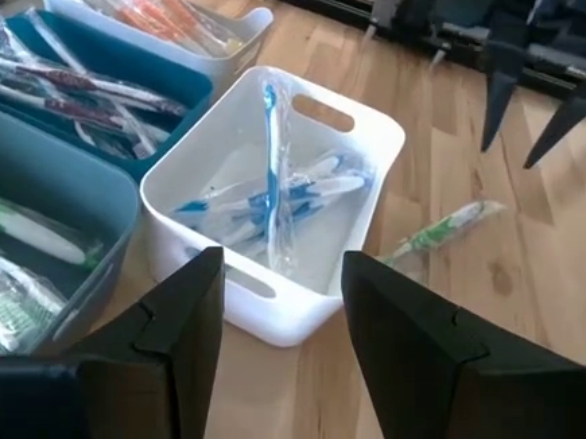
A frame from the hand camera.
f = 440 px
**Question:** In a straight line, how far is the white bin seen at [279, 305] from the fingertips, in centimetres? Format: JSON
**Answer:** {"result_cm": 14.8}

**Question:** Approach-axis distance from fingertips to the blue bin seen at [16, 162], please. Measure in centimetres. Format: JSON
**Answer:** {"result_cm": 17.9}

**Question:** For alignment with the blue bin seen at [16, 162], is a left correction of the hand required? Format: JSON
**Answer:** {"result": true}

